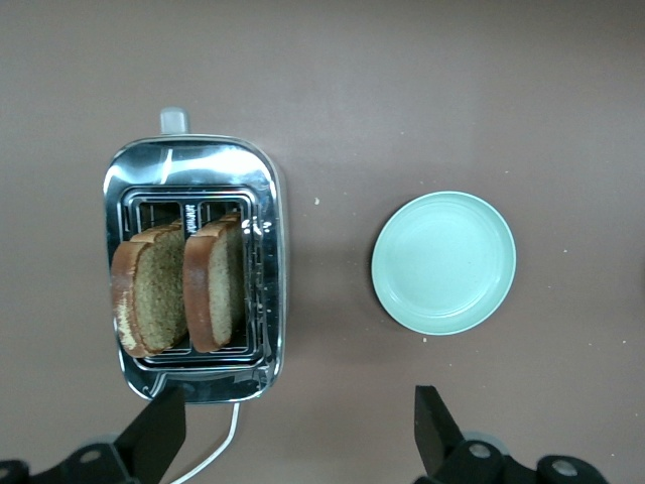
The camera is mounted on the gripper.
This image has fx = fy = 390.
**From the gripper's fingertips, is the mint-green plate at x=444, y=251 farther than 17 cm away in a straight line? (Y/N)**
Y

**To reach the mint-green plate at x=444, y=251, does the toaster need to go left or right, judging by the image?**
right

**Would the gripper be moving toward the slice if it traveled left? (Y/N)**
Y

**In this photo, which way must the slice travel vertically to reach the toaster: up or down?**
up

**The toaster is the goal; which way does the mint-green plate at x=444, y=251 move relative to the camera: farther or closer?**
closer

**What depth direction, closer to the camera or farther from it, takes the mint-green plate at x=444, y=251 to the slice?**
closer

